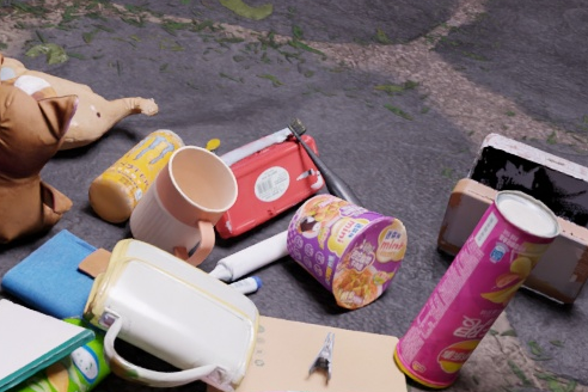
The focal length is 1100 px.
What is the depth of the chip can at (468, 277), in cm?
109.5
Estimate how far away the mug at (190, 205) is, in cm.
118.8
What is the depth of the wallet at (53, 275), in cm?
112.9
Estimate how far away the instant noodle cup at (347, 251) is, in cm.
122.1
